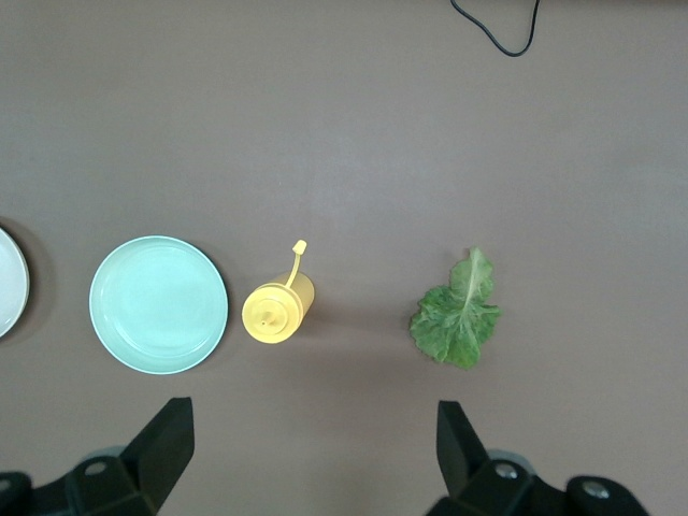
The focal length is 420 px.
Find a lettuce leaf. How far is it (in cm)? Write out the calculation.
Position in the image: (453, 323)
Edges: (434, 359), (486, 259)
Span in pixels = sqrt((486 - 434)^2 + (359 - 259)^2) = 113 px
True span: about 16.2 cm
Depth = focal length * true span / span in pixels = 420 * 16.2 / 113 = 60.2 cm
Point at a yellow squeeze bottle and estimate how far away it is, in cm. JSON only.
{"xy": [275, 306], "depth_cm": 43.4}
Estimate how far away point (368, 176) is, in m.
0.59
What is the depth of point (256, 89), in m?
0.59
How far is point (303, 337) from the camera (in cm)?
60.8
